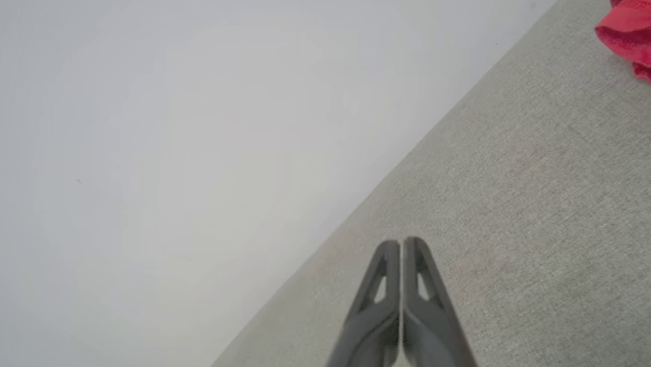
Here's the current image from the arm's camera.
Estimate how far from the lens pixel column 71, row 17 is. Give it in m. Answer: 0.493
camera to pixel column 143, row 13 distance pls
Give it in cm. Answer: 48.8
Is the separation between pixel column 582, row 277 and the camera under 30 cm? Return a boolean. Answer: True
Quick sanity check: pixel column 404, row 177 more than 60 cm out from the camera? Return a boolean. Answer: False
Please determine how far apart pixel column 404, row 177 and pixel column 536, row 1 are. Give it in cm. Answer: 31.6
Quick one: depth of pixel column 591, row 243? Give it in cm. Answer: 17.3
